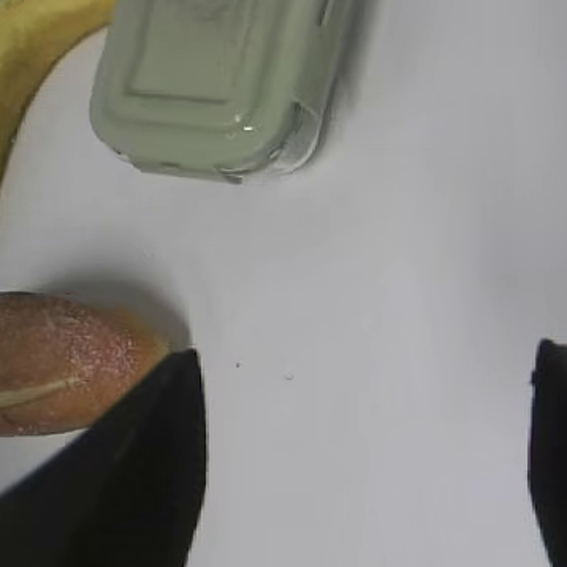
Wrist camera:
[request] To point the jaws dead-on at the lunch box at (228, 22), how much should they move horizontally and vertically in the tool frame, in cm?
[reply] 5.1cm left and 2.3cm up
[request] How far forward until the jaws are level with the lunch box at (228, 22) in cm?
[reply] 22.6cm
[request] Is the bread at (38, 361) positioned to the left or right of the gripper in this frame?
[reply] left
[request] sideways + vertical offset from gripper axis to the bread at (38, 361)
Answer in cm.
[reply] 13.0cm left and 10.4cm down
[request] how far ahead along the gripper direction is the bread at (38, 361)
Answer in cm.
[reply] 17.4cm
